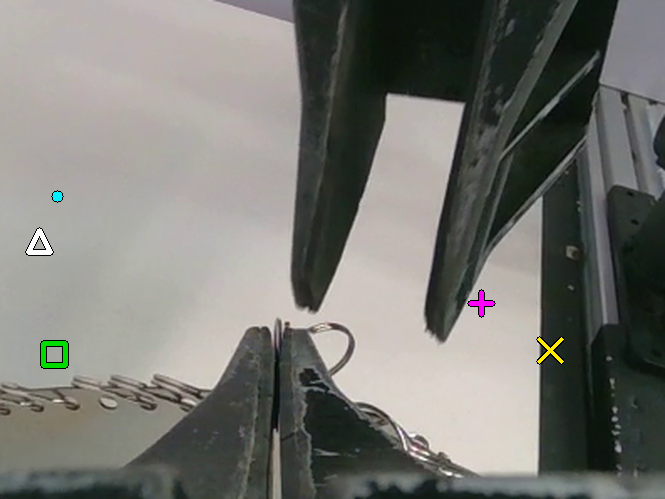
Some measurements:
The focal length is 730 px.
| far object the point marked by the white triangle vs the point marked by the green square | The point marked by the white triangle. |
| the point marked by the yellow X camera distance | 45.1 centimetres. |
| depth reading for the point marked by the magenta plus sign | 45.8 centimetres. |
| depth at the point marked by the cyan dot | 44.7 centimetres. |
